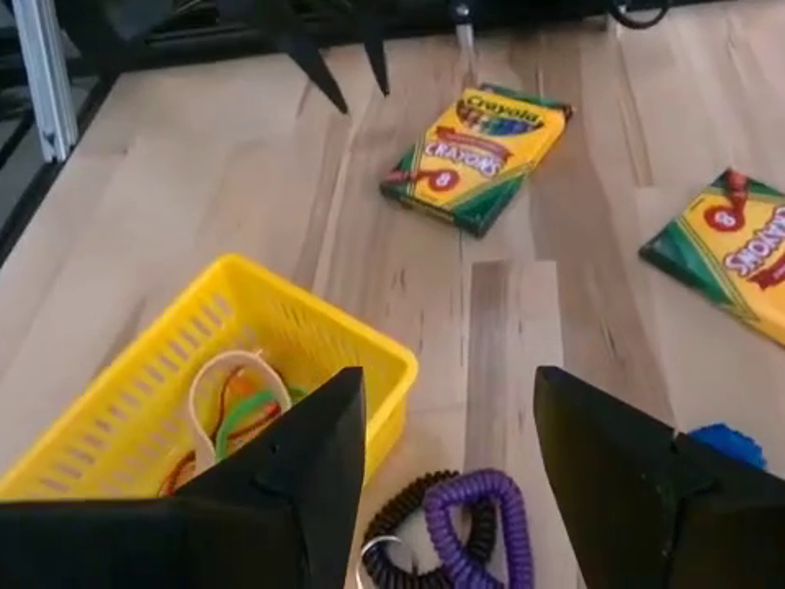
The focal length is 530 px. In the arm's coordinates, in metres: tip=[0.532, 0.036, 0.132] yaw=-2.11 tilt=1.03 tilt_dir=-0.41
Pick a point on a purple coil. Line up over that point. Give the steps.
Purple coil: pixel (484, 483)
Where the gripper would land: (501, 533)
Error right in the image ≈ -0.003 m
Error up in the image ≈ 0.015 m
Image right, in the arm's axes = (cos(yaw), sin(yaw)) = (cos(-2.11), sin(-2.11)) = (-0.513, -0.858)
Image up, in the arm's axes = (-sin(yaw), cos(yaw)) = (0.858, -0.513)
Move = error right · image right + error up · image up = -0.003 · (-0.513, -0.858) + 0.015 · (0.858, -0.513) = (0.014, -0.005) m
New position = tip + move = (0.532, 0.036) + (0.014, -0.005) = (0.546, 0.031) m
Distance to move = √(0.014² + (-0.005)²) = 0.015 m
Lined up before the move (within 0.02 m)? 0.015 < 0.02, so yes
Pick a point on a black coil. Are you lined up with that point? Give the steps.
Black coil: pixel (375, 562)
Where the gripper would land: (501, 533)
Error right in the image ≈ -0.050 m
Error up in the image ≈ -0.008 m
Image right, in the arm's axes = (cos(yaw), sin(yaw)) = (cos(-2.11), sin(-2.11)) = (-0.513, -0.858)
Image up, in the arm's axes = (-sin(yaw), cos(yaw)) = (0.858, -0.513)
Move = error right · image right + error up · image up = -0.050 · (-0.513, -0.858) + (-0.008) · (0.858, -0.513) = (0.019, 0.047) m
New position = tip + move = (0.532, 0.036) + (0.019, 0.047) = (0.551, 0.083) m
Distance to move = √(0.019² + 0.047²) = 0.051 m
Lined up (within 0.02 m)? 0.051 ≥ 0.02, so no
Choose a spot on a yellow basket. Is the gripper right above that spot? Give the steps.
Yellow basket: pixel (107, 455)
Where the gripper would land: (501, 533)
Error right in the image ≈ -0.162 m
Error up in the image ≈ 0.030 m
Image right, in the arm's axes = (cos(yaw), sin(yaw)) = (cos(-2.11), sin(-2.11)) = (-0.513, -0.858)
Image up, in the arm's axes = (-sin(yaw), cos(yaw)) = (0.858, -0.513)
Move = error right · image right + error up · image up = -0.162 · (-0.513, -0.858) + 0.030 · (0.858, -0.513) = (0.109, 0.124) m
New position = tip + move = (0.532, 0.036) + (0.109, 0.124) = (0.641, 0.160) m
Distance to move = √(0.109² + 0.124²) = 0.165 m
Lined up (within 0.02 m)? 0.165 ≥ 0.02, so no
